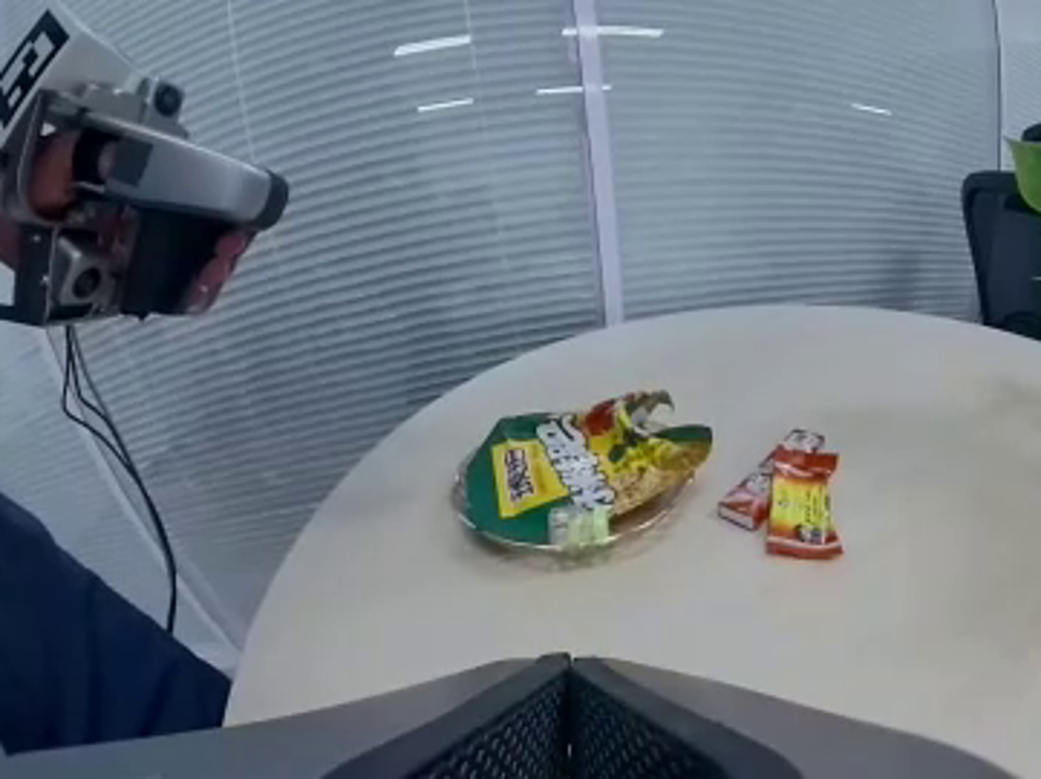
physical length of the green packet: 16 cm
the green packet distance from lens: 28 cm
